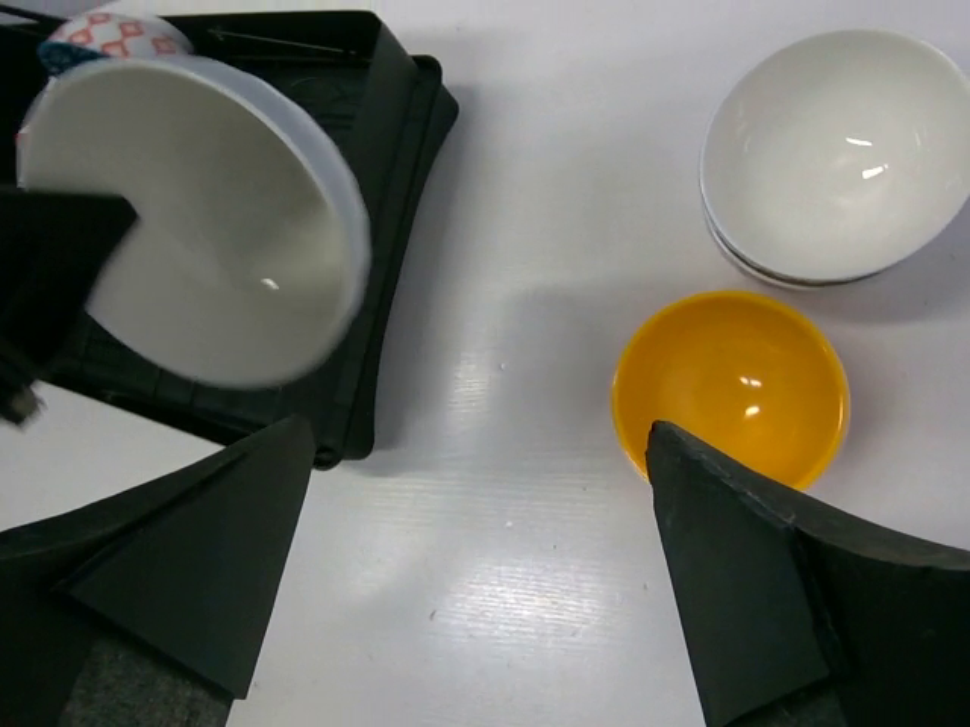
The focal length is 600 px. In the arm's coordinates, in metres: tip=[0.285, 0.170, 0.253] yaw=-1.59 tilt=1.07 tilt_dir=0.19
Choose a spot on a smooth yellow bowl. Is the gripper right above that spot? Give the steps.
Smooth yellow bowl: at (729, 364)
Spot straight below the gripper: (633, 446)
Gap right in the image ≈ 0.059 m
Gap up in the image ≈ 0.044 m
Image right, in the arm's axes = (cos(yaw), sin(yaw)) = (cos(-1.59), sin(-1.59)) = (-0.019, -1.000)
Image up, in the arm's axes = (-sin(yaw), cos(yaw)) = (1.000, -0.019)
Move = gap right × image right + gap up × image up = 0.059 × (-0.019, -1.000) + 0.044 × (1.000, -0.019) = (0.043, -0.060) m
New position = tip + move = (0.285, 0.170) + (0.043, -0.060) = (0.328, 0.110) m
Distance to move = √(0.043² + (-0.060)²) = 0.074 m
Lined up (within 0.02 m)? 0.074 ≥ 0.02, so no
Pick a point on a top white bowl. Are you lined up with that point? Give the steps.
Top white bowl: at (837, 152)
Spot straight below the gripper: (633, 446)
Gap right in the image ≈ 0.114 m
Gap up in the image ≈ 0.140 m
Image right, in the arm's axes = (cos(yaw), sin(yaw)) = (cos(-1.59), sin(-1.59)) = (-0.019, -1.000)
Image up, in the arm's axes = (-sin(yaw), cos(yaw)) = (1.000, -0.019)
Move = gap right × image right + gap up × image up = 0.114 × (-0.019, -1.000) + 0.140 × (1.000, -0.019) = (0.138, -0.117) m
New position = tip + move = (0.285, 0.170) + (0.138, -0.117) = (0.423, 0.053) m
Distance to move = √(0.138² + (-0.117)²) = 0.181 m
Lined up (within 0.02 m)? 0.181 ≥ 0.02, so no
